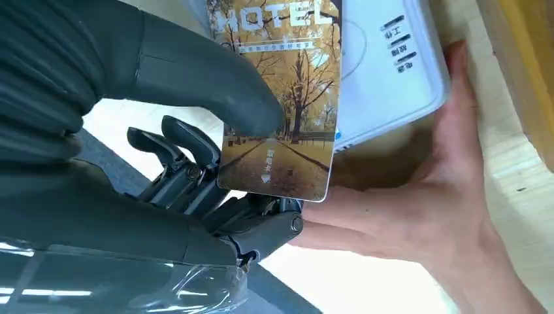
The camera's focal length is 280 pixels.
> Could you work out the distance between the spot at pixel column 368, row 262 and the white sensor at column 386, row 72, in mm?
Roughly 173 mm
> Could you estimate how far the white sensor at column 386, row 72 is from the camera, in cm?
Roughly 12.8 cm
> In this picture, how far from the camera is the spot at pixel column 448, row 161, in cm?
Roughly 15.4 cm
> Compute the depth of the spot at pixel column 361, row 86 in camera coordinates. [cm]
Roughly 13.3 cm
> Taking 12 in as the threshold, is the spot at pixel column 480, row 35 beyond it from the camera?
No
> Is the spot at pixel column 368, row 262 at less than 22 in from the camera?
Yes
